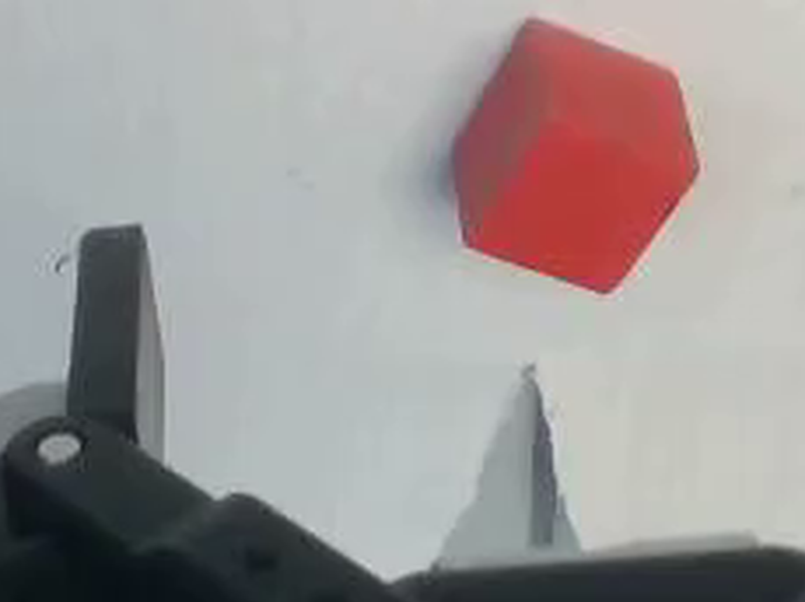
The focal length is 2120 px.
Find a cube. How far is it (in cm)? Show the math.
Position in the image: (579, 159)
Endpoints: (532, 266), (616, 51)
Apparent span = √((616 − 532)² + (266 − 51)²) = 231 px
Real span ≈ 6.5 cm
Distance = focal length × real span / apparent span = 2120 × 6.5 / 231 = 59.7 cm
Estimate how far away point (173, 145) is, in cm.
63.6
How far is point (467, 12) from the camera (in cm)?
60.5
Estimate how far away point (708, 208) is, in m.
0.654
